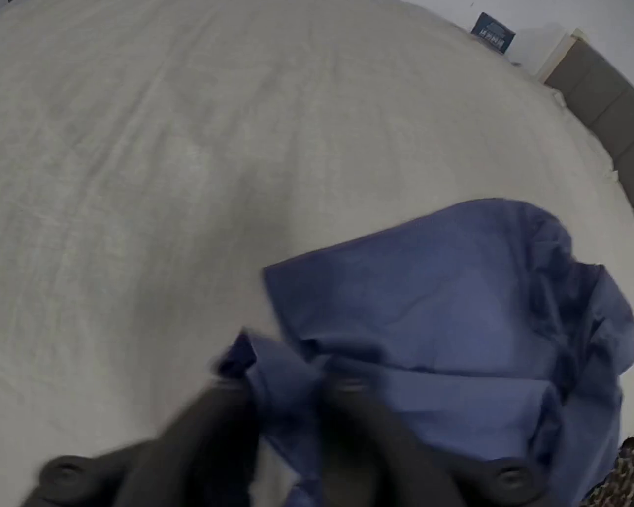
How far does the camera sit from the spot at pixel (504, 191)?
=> 24.0 cm
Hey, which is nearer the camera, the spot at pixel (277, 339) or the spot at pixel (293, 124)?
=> The spot at pixel (277, 339)
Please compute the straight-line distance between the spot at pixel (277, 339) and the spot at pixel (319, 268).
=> 4.3 cm
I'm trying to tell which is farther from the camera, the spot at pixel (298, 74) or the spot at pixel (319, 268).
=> The spot at pixel (298, 74)
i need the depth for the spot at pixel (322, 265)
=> 14.9 cm
